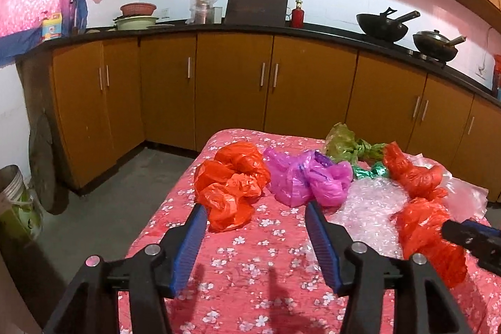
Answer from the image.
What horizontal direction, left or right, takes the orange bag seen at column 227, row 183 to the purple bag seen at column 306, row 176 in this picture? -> right
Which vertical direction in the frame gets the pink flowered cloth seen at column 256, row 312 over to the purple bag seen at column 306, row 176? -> up
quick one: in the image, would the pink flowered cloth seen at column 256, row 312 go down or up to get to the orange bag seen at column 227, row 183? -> up
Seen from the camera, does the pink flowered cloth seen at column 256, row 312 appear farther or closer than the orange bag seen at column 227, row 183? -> closer
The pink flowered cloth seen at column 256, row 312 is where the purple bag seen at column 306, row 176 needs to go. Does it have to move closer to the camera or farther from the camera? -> closer
